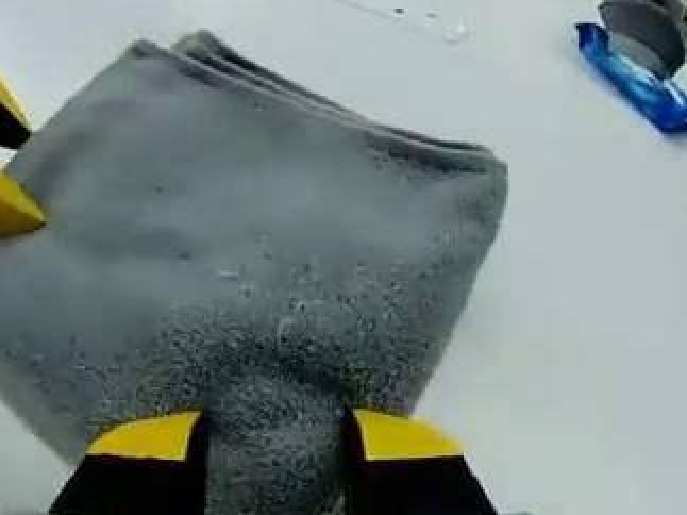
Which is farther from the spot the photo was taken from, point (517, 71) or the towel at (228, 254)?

point (517, 71)

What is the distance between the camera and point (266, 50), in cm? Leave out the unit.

28.1

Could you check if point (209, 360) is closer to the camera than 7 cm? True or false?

false

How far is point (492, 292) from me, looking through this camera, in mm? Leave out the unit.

199

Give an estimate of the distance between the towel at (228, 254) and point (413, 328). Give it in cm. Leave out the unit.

6.1

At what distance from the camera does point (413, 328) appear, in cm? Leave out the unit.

13.2

